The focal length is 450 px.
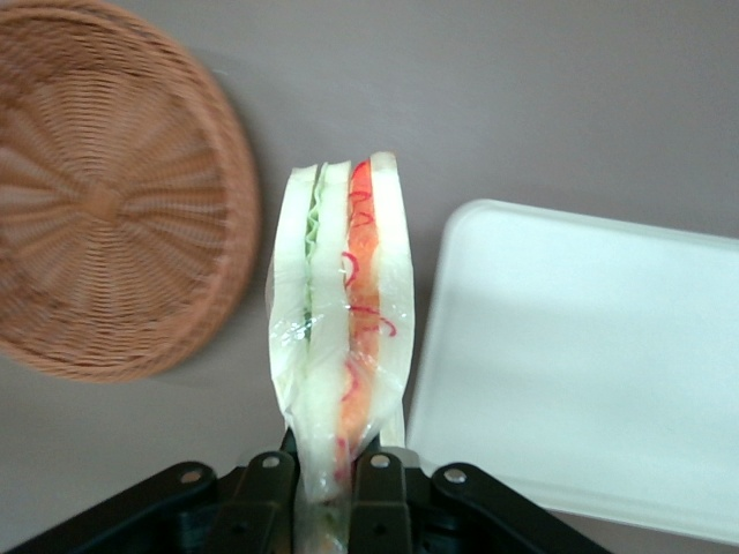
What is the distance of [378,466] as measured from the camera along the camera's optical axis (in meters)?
0.114

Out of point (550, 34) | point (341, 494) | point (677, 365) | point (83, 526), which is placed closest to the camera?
point (83, 526)

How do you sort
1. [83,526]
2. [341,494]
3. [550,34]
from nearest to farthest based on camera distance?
1. [83,526]
2. [341,494]
3. [550,34]

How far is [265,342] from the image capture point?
41.0 cm

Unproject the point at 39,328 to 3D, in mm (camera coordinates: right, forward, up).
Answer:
(-292, 390, -40)

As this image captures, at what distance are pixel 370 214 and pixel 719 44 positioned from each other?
353 mm

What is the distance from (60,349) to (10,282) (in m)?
0.080

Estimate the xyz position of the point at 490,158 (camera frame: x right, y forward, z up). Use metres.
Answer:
(0.097, 0.369, 0.103)

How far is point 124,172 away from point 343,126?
191 millimetres

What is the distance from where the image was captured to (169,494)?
0.333ft

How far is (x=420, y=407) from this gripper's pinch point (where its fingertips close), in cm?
25.9

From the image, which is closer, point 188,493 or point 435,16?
point 188,493

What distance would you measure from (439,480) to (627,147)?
1.157 feet

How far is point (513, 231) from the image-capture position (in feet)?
1.230

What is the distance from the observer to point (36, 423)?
0.444m

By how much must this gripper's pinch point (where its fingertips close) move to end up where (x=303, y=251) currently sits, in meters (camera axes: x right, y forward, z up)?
(-0.014, 0.003, 0.064)

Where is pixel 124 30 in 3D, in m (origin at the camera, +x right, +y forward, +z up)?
(-0.175, 0.313, 0.178)

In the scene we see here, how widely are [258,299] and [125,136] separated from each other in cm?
17.5

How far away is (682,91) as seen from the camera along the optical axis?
34.9 centimetres

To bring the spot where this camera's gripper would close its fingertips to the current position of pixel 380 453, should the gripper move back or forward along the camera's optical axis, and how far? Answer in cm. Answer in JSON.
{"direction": "back", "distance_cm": 4.3}

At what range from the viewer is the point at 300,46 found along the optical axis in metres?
0.363

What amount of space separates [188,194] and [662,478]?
19.21 inches

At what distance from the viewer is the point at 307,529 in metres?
0.124

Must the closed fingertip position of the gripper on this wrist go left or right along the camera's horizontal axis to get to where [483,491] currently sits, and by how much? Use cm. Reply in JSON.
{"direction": "right", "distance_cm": 3.8}

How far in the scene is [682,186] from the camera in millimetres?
362

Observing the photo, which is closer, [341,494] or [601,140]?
[341,494]
